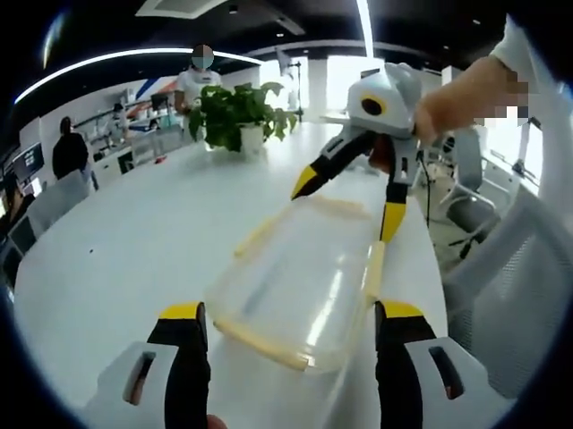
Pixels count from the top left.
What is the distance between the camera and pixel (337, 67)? It's roughly 405.3cm from the lens.
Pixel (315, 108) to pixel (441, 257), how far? I'd say 511.0cm.
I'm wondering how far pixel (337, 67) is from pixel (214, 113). My estimate is 545.7cm.
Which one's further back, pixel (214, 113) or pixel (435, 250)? That's pixel (435, 250).
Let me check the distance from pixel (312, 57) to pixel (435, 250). About 567.4cm.
